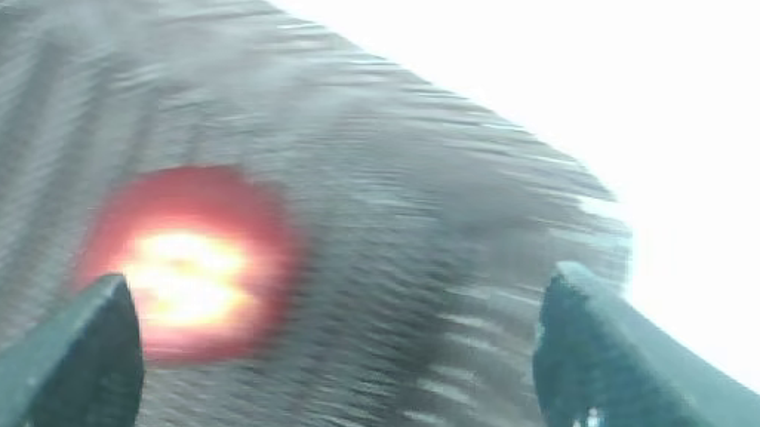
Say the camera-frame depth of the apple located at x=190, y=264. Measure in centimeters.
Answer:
20.8
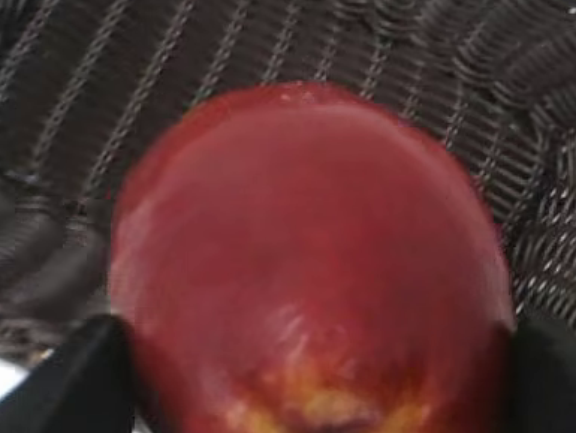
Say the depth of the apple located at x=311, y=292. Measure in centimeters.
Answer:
9.6
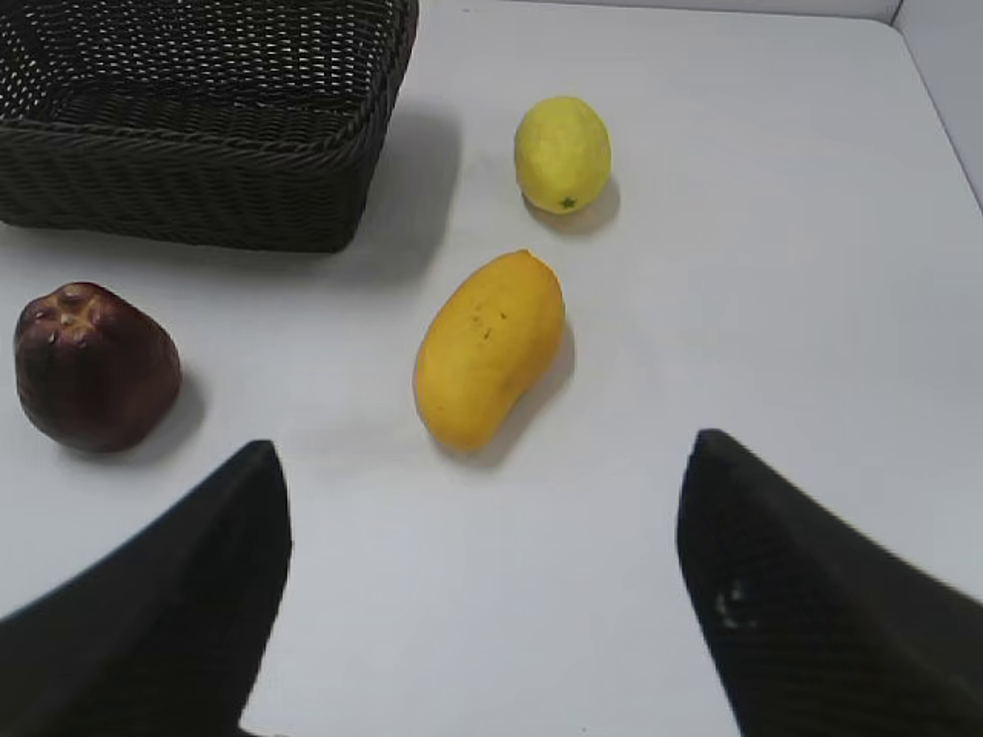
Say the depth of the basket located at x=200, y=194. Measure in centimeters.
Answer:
40.8
